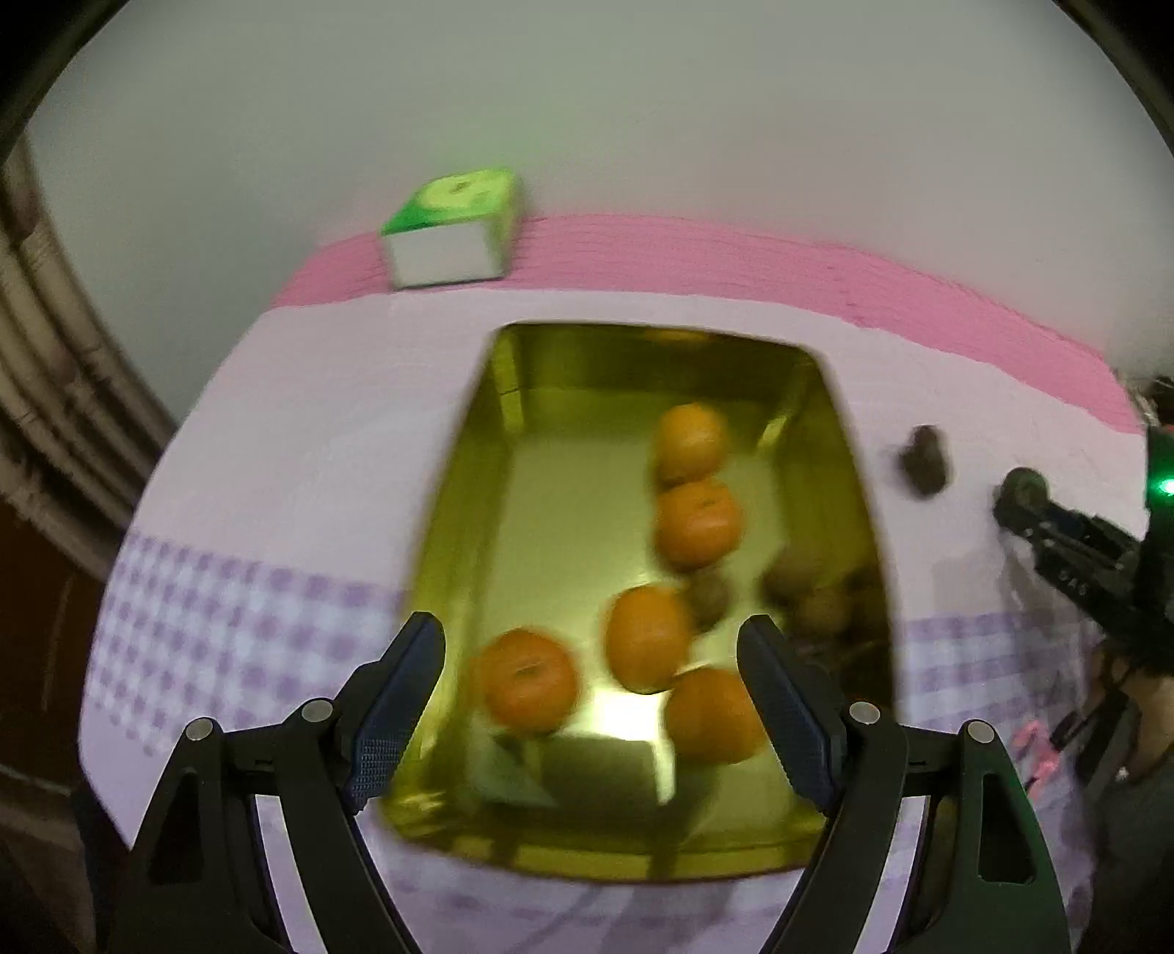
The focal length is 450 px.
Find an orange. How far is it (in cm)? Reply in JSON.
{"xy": [650, 627], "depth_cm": 15.6}
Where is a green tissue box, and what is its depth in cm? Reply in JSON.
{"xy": [454, 230], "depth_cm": 29.0}
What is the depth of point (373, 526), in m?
0.21
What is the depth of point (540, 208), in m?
0.39
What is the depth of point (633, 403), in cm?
25.2
